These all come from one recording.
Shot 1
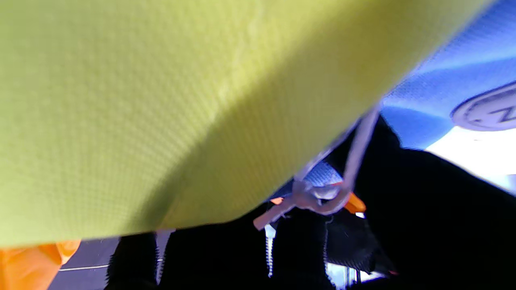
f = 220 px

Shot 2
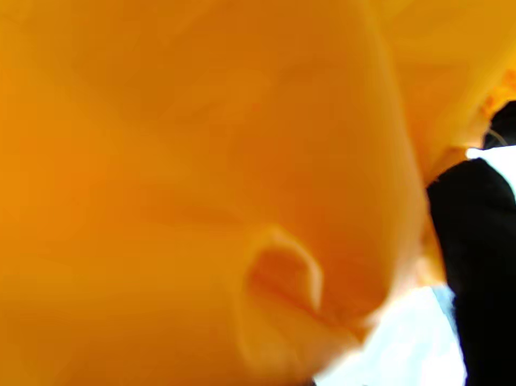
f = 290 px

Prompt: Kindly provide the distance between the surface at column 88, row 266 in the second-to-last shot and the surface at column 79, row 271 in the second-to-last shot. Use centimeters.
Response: About 1.6 centimetres.

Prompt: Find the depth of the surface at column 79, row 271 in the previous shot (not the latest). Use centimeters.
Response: About 43.8 centimetres.

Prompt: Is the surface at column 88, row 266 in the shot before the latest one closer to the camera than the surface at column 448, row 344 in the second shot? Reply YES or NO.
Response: YES.

